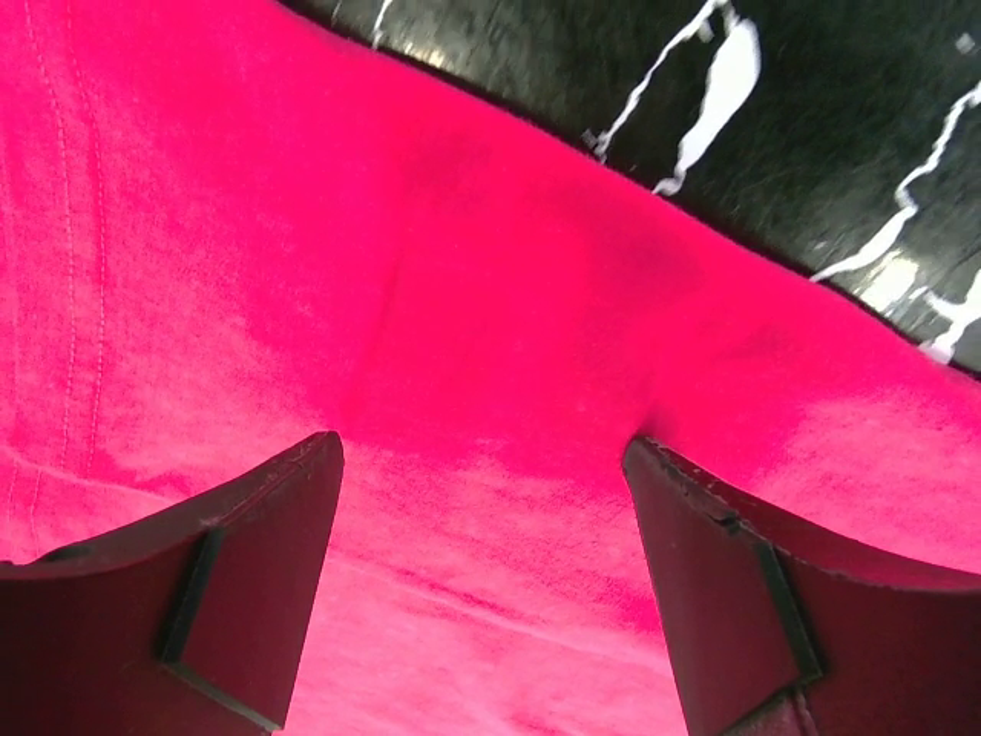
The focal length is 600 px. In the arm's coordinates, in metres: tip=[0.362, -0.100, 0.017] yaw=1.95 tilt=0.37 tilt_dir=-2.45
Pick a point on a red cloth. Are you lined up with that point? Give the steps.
Red cloth: at (273, 236)
Where the gripper would land: (486, 445)
Offset right in the picture ≈ -0.049 m
Offset up in the picture ≈ 0.051 m
Picture right, in the arm's axes = (cos(yaw), sin(yaw)) = (cos(1.95), sin(1.95)) = (-0.370, 0.929)
Picture up, in the arm's axes = (-sin(yaw), cos(yaw)) = (-0.929, -0.370)
Move = offset right × picture right + offset up × picture up = -0.049 × (-0.370, 0.929) + 0.051 × (-0.929, -0.370) = (-0.029, -0.064) m
Goal = tip + move = (0.362, -0.100) + (-0.029, -0.064) = (0.333, -0.164) m
Length of the move = √((-0.029)² + (-0.064)²) = 0.070 m
Lined up (within 0.02 m)? 0.070 ≥ 0.02, so no
